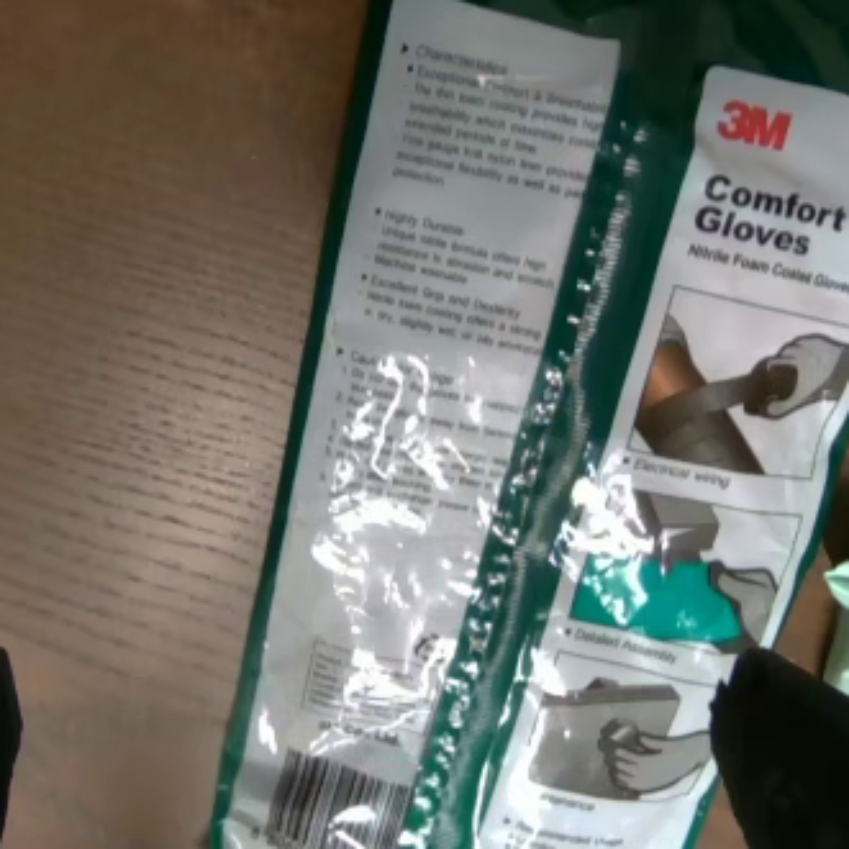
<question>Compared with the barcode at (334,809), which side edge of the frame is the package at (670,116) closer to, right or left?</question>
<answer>right</answer>
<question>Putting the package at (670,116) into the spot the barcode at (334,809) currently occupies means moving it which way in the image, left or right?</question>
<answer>left</answer>
